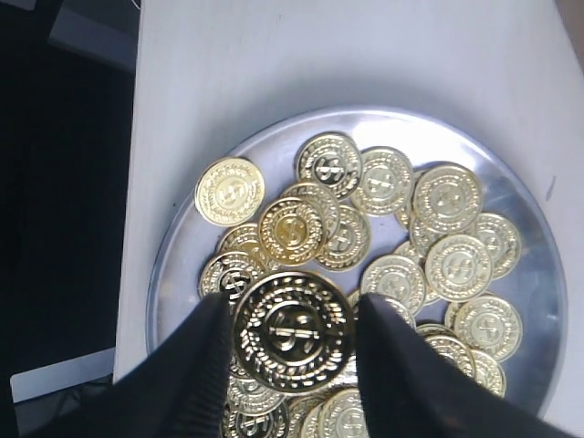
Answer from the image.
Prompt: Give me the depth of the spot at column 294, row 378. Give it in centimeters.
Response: The camera is 12.0 cm from the spot at column 294, row 378.

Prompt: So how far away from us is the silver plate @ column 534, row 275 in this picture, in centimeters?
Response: 23.0 cm or so.

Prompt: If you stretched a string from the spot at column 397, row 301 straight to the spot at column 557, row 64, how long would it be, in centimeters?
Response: Roughly 15.2 cm.

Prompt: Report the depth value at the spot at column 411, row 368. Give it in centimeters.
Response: Its depth is about 8.1 cm.

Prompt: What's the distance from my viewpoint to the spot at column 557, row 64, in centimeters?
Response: Approximately 24.2 cm.

